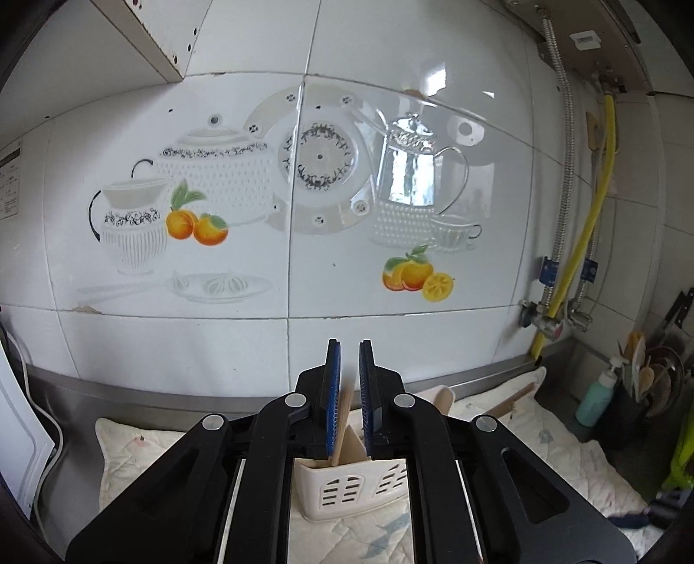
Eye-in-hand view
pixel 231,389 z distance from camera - 28.3 cm
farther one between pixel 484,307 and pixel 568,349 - Pixel 568,349
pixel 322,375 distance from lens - 9.7 cm
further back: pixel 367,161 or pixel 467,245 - Pixel 467,245
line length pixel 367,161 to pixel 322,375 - 21.6 cm
